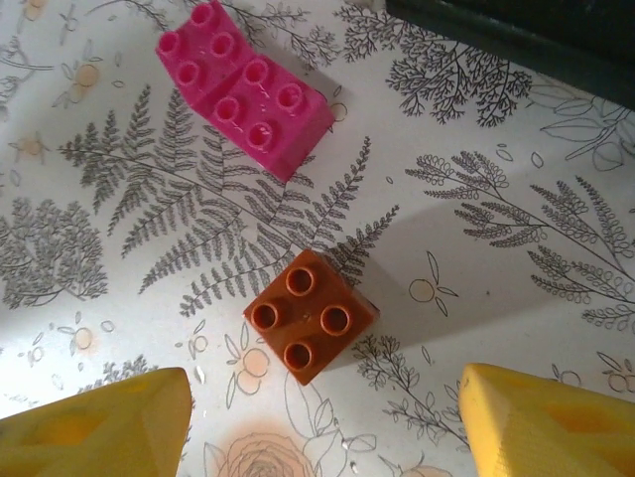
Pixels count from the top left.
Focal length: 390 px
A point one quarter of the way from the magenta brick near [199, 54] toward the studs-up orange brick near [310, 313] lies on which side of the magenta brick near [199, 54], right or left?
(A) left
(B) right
(B) right
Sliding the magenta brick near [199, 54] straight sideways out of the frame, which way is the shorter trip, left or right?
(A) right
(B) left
(B) left
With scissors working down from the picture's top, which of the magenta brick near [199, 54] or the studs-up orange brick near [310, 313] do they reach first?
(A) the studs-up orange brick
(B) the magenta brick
(B) the magenta brick
